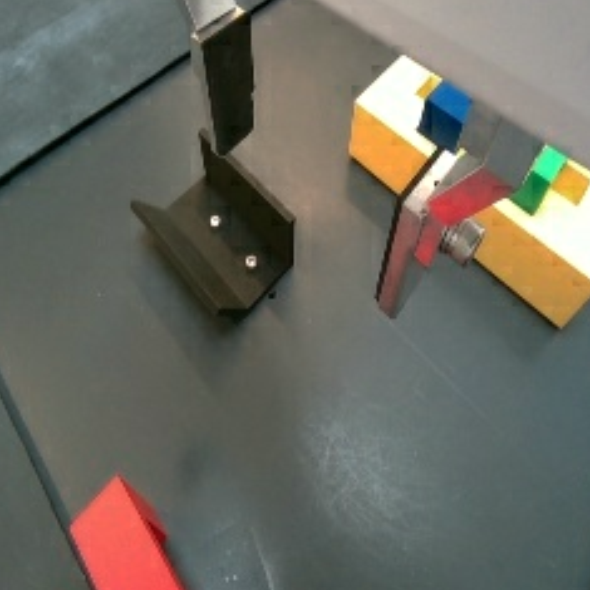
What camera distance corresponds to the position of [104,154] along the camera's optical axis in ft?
1.38

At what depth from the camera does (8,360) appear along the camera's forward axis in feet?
1.04

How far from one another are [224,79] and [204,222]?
0.780 ft

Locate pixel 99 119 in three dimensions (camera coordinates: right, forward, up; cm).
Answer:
(-22.7, 44.3, 15.3)

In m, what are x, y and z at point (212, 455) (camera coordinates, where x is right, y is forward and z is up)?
(-0.062, 0.291, -0.090)

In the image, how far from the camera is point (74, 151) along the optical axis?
1.378 feet

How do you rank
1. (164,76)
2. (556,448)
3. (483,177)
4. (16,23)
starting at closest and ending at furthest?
1. (483,177)
2. (556,448)
3. (16,23)
4. (164,76)

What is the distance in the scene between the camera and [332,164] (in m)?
0.42

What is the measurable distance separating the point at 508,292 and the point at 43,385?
40.0 centimetres

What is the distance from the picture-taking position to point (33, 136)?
40.6 centimetres

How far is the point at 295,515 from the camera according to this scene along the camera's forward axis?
10.84 inches

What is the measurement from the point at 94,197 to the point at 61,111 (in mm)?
96

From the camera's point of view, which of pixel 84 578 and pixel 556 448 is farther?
pixel 556 448

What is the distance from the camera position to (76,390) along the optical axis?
0.31 metres

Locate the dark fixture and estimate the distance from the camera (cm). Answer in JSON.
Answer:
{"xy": [224, 244], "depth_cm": 36.2}

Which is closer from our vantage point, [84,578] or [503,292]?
[84,578]

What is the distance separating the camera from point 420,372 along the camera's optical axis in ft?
1.05

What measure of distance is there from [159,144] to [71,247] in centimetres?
12.6
